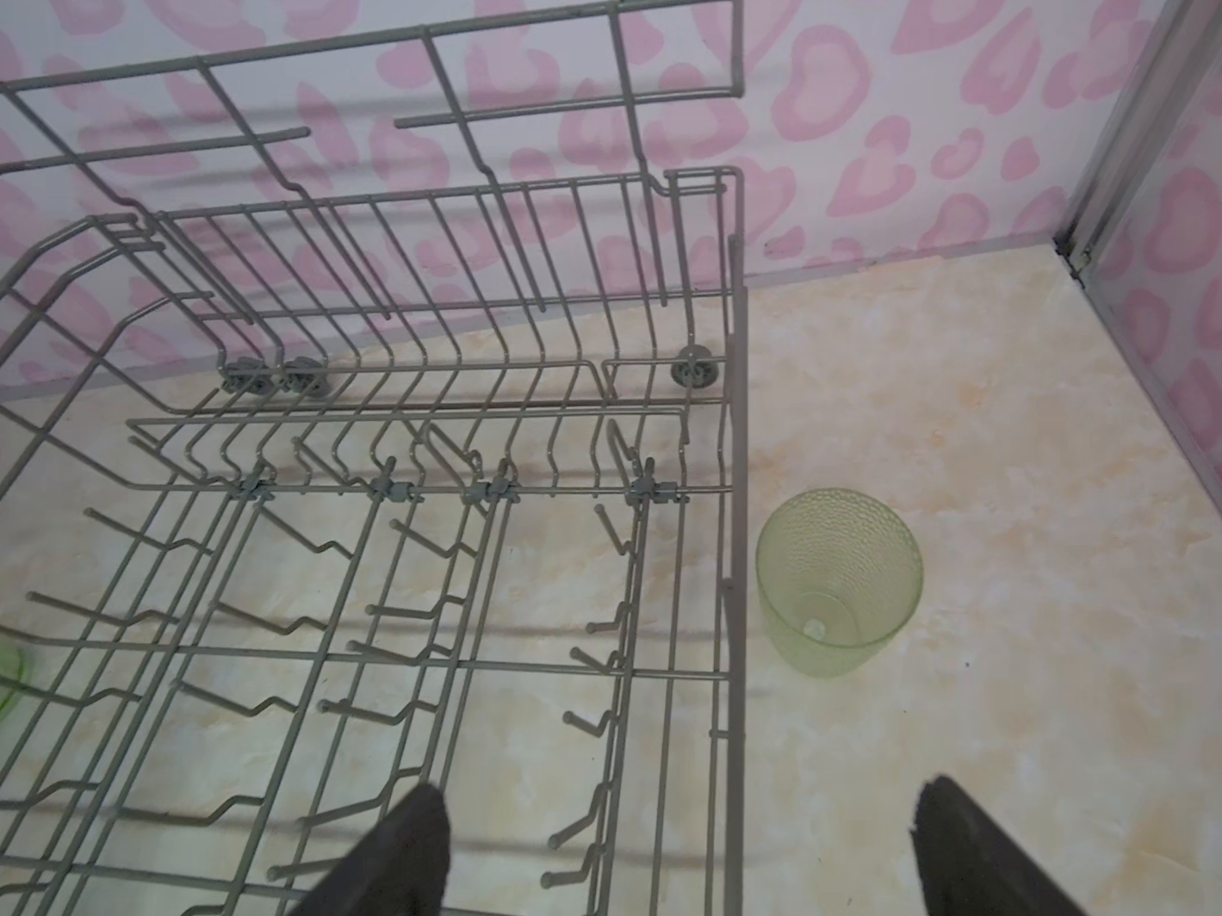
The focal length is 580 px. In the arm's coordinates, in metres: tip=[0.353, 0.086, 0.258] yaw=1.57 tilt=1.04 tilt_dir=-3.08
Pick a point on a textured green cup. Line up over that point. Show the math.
Textured green cup: at (871, 556)
Going straight down, the gripper lands at: (727, 863)
Error right in the picture ~ 0.087 m
Error up in the picture ~ 0.129 m
Picture right, in the arm's axes = (cos(yaw), sin(yaw)) = (cos(1.57), sin(1.57)) = (0.001, 1.000)
Picture up, in the arm's axes = (-sin(yaw), cos(yaw)) = (-1.000, 0.001)
Move = error right * picture right + error up * picture up = 0.087 * (0.001, 1.000) + 0.129 * (-1.000, 0.001) = (-0.129, 0.087) m
Target = tip + move = (0.353, 0.086) + (-0.129, 0.087) = (0.224, 0.173) m
Length of the move = sqrt((-0.129)**2 + 0.087**2) = 0.156 m
Lined up to begin with (within 0.02 m)? 0.156 >= 0.02, so no
